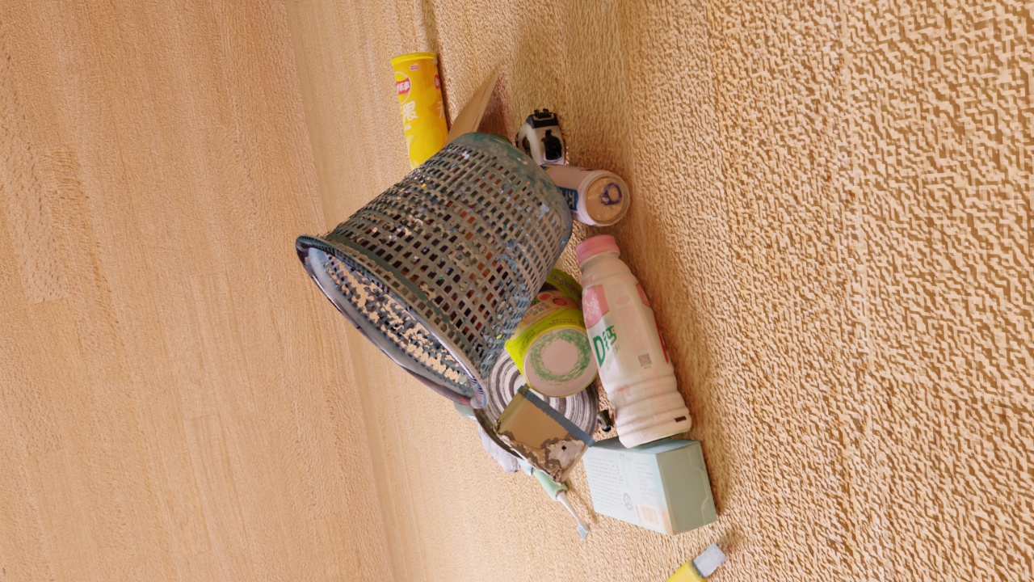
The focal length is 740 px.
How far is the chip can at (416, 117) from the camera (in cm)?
116.6
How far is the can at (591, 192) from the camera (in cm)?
74.6
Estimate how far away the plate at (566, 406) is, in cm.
90.5
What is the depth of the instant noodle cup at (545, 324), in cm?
77.1
